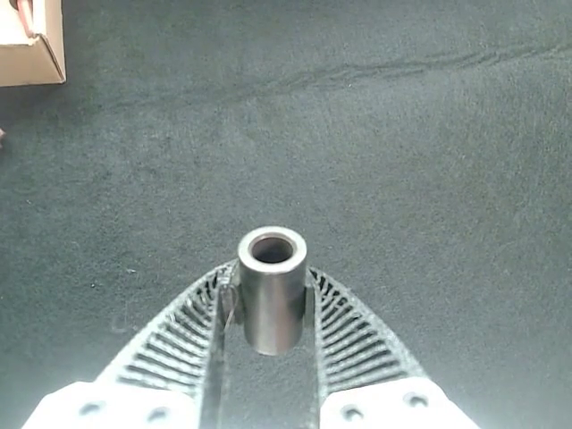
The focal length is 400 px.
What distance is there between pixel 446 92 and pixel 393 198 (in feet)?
0.347

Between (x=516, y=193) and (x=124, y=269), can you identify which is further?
(x=516, y=193)

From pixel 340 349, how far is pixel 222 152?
0.650ft

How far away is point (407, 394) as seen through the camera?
7.7 centimetres

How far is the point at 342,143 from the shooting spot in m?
0.288

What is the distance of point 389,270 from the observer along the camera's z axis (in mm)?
260

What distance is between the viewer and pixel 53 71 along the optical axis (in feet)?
0.827

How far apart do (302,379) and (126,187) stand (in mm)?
155

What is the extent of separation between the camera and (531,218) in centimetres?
29.0

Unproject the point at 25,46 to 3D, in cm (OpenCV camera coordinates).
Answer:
(-14.2, -9.0, 22.5)

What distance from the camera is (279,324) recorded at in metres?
0.120

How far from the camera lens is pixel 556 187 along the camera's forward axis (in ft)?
0.993

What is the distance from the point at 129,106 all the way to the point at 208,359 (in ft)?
0.738

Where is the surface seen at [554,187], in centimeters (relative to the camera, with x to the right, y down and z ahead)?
(20.3, -1.6, 30.3)

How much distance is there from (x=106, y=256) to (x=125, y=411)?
0.180 m

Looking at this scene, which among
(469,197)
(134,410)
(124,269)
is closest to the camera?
(134,410)

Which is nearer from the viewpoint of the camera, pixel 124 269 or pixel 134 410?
pixel 134 410

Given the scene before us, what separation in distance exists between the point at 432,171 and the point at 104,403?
26.6cm

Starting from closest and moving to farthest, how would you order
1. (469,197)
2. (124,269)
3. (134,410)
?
(134,410) < (124,269) < (469,197)

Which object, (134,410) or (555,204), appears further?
(555,204)

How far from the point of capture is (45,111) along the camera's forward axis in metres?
0.260

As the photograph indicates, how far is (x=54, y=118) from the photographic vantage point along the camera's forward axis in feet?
0.851

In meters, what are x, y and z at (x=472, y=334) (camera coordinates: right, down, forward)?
(0.119, 0.078, 0.254)
